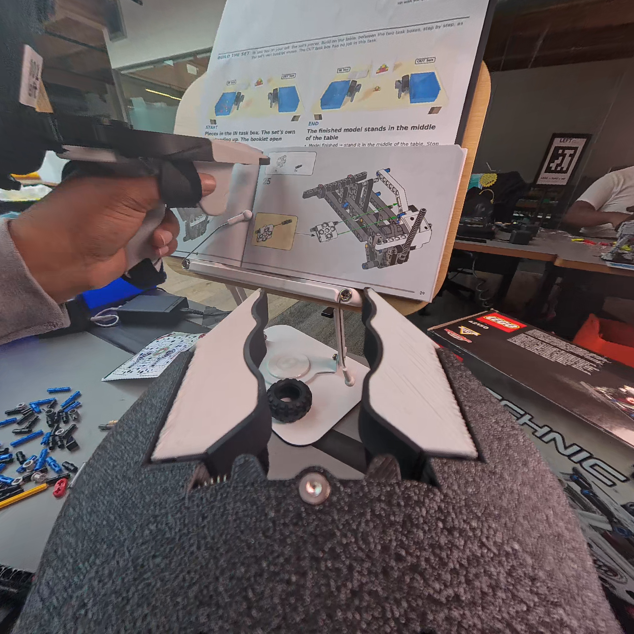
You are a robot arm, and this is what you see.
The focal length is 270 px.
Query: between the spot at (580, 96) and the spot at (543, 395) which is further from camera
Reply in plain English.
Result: Checking the spot at (580, 96) against the spot at (543, 395), the farther from the camera turns out to be the spot at (580, 96).
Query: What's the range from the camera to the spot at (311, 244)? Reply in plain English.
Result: Along the camera's viewing axis, the spot at (311, 244) is 25.4 cm out.
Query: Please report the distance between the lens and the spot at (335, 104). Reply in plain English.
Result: In camera coordinates, the spot at (335, 104) has a depth of 25.0 cm.
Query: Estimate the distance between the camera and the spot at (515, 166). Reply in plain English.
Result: Looking through the camera, the spot at (515, 166) is about 271.6 cm away.
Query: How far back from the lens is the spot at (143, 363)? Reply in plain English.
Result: The spot at (143, 363) is at a depth of 37.3 cm.
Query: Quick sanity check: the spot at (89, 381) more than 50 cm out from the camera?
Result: No
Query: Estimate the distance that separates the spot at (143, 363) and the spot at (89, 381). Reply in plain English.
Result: The segment joining the spot at (143, 363) and the spot at (89, 381) has a length of 7.2 cm.
